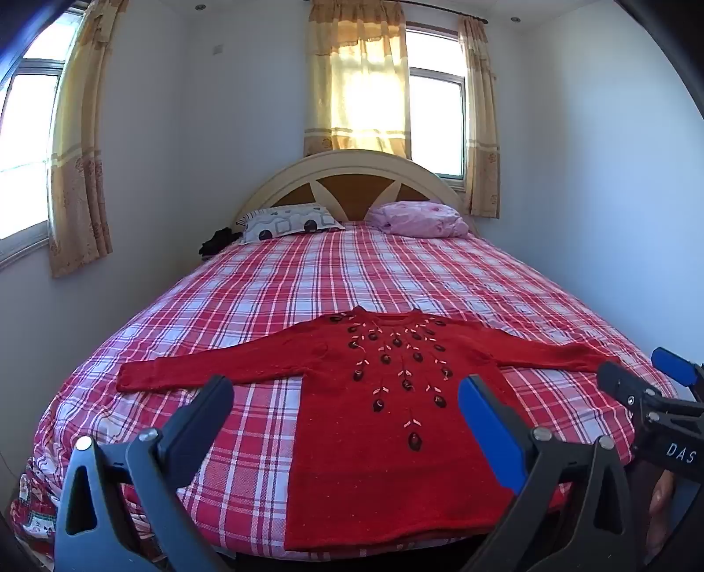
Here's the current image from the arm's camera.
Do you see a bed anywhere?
yep
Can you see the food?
nope
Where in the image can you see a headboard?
(352, 185)
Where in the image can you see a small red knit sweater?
(352, 462)
